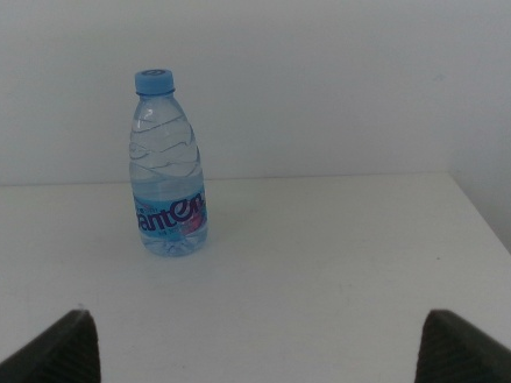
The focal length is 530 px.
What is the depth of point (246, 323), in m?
0.41
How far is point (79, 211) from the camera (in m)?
0.60
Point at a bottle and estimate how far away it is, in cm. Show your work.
Pixel: (167, 178)
Edges: (150, 70), (179, 256)
Apparent size = √((179 - 150)² + (256 - 70)²) = 188 px
Actual size ≈ 16.9 cm
Depth = focal length · actual size / apparent size = 530 · 16.9 / 188 = 47.6 cm
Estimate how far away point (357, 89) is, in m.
0.60
